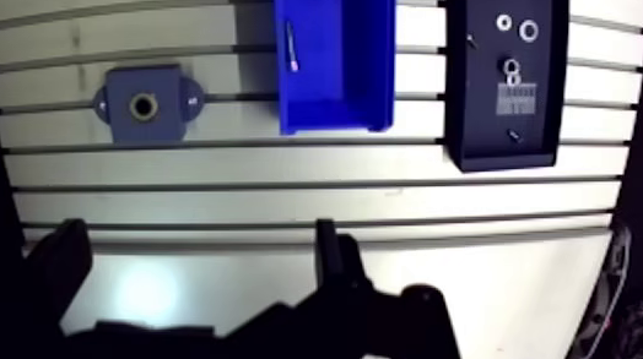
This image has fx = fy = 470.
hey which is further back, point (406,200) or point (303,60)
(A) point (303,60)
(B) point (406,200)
B
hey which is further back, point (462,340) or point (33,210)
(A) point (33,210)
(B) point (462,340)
B
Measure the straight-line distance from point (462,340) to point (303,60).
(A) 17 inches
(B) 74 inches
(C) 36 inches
A
